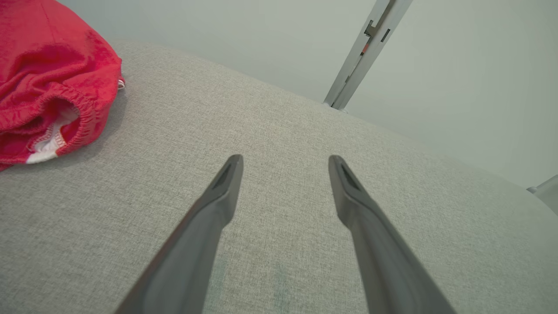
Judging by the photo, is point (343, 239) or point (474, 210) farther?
point (474, 210)

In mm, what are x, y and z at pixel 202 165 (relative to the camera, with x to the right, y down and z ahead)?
(-78, 14, 214)

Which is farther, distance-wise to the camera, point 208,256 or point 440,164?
point 440,164

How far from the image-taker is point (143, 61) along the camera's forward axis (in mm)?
317

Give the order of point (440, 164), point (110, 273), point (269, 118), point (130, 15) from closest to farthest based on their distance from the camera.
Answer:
point (110, 273) → point (269, 118) → point (440, 164) → point (130, 15)

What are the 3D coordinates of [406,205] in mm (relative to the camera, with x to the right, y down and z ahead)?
(160, 69, 265)

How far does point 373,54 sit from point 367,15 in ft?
0.344

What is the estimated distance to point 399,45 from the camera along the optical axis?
1.874 ft

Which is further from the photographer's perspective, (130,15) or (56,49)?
(130,15)

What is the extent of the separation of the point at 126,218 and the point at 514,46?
0.891 m

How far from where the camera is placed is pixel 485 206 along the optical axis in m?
0.332

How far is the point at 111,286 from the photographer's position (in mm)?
133

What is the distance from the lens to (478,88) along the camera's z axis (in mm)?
612

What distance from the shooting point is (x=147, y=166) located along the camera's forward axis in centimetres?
19.5

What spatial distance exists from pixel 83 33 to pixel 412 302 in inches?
11.57

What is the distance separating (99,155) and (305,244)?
0.666 feet

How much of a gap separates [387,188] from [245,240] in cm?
19.7

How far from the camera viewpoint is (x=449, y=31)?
1.742 ft

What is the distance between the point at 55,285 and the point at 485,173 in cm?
66.3

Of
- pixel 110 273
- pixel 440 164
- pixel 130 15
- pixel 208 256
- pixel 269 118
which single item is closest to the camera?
pixel 208 256

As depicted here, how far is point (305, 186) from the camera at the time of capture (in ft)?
0.774

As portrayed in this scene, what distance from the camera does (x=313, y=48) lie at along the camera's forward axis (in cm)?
60.5

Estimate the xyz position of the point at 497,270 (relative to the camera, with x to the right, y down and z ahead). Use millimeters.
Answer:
(262, 144, 240)
